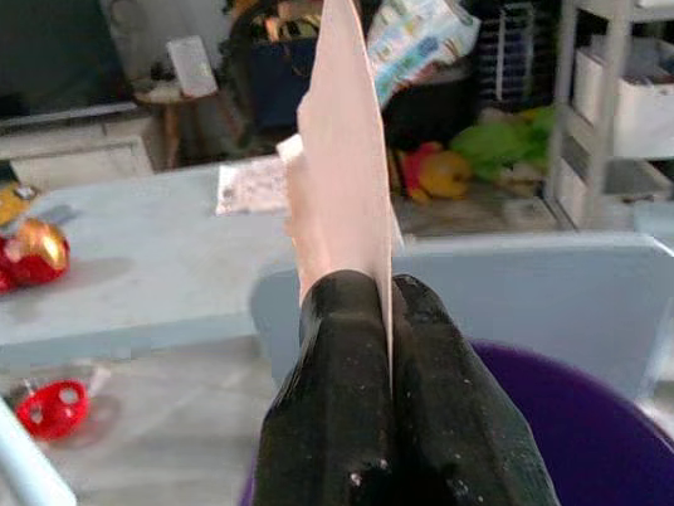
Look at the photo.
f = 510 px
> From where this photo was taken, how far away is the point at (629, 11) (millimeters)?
about 991mm
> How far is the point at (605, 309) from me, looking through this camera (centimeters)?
about 43.7cm
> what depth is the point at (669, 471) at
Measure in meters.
about 0.309m
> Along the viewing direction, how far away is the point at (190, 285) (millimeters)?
about 744mm
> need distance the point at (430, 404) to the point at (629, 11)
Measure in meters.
about 1.187m
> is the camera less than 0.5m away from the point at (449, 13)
no
